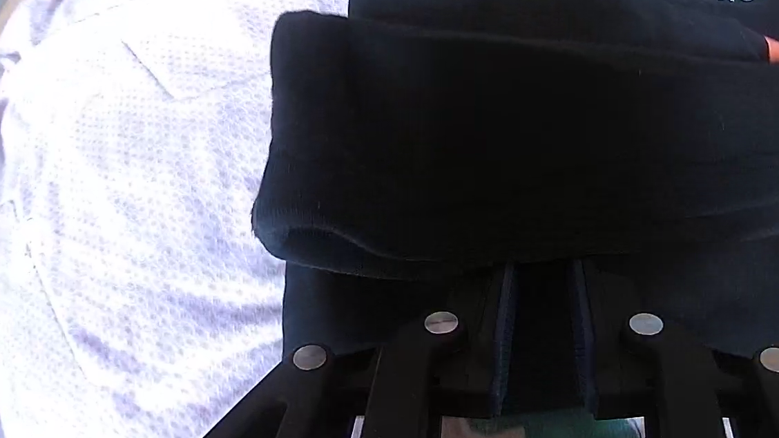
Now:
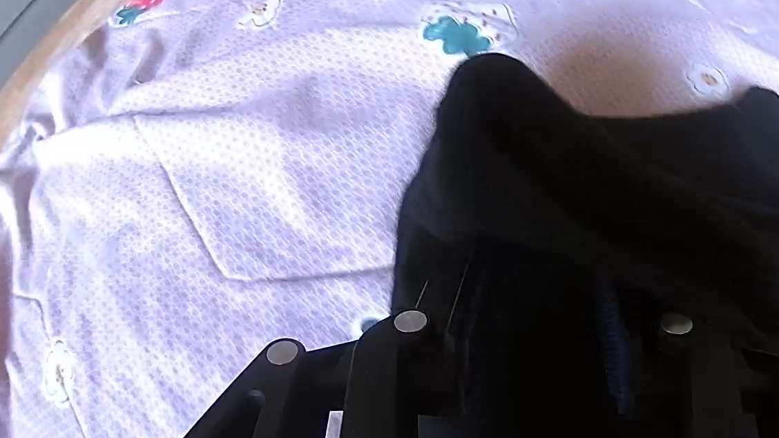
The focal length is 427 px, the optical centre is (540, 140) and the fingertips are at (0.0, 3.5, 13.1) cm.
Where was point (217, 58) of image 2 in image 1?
out of view
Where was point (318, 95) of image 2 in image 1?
out of view
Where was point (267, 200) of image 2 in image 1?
[212, 37]
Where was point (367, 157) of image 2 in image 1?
out of view
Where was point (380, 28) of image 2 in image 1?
out of view
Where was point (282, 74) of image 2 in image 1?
out of view
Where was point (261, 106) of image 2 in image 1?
out of view
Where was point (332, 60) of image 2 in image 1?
out of view
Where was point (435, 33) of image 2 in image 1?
out of view
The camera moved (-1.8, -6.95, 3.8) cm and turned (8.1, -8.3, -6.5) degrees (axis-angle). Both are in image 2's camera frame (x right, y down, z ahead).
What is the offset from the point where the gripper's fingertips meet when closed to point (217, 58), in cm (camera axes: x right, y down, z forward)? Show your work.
Match in image 1: out of view, so can't triangulate
Depth by eye ≈ 18.7 cm
Right of the camera ≈ -18.3 cm
Down from the camera ≈ -4.6 cm
Offset = (right, down, depth) - fingertips = (-18.3, -4.6, 18.7) - (0.0, 3.5, 13.1) = (-18.3, -8.1, 5.6) cm
Between the fingers? no
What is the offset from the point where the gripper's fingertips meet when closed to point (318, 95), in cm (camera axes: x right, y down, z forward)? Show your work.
Match in image 1: out of view, so can't triangulate
Depth by eye ≈ 18.7 cm
Right of the camera ≈ -10.8 cm
Down from the camera ≈ -2.2 cm
Offset = (right, down, depth) - fingertips = (-10.8, -2.2, 18.7) - (0.0, 3.5, 13.1) = (-10.8, -5.7, 5.6) cm
Between the fingers? no
